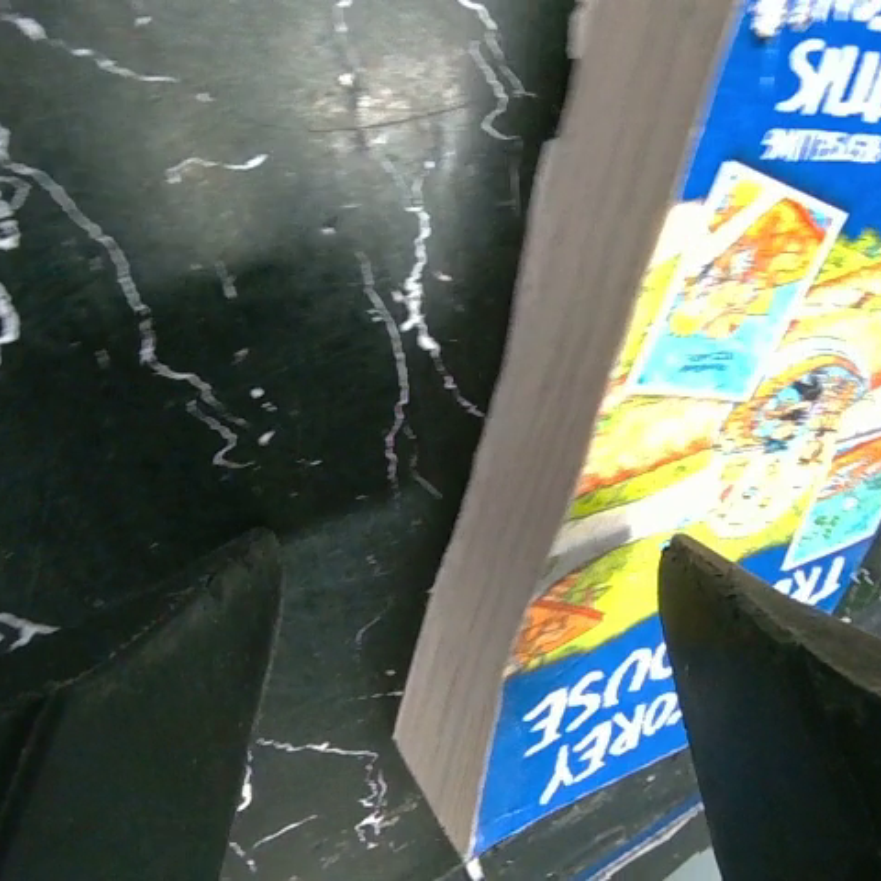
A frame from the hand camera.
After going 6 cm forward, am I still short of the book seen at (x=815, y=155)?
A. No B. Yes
A.
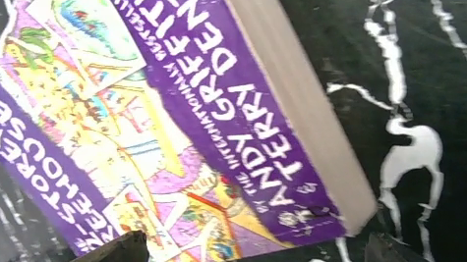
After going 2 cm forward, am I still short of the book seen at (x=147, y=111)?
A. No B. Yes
B.
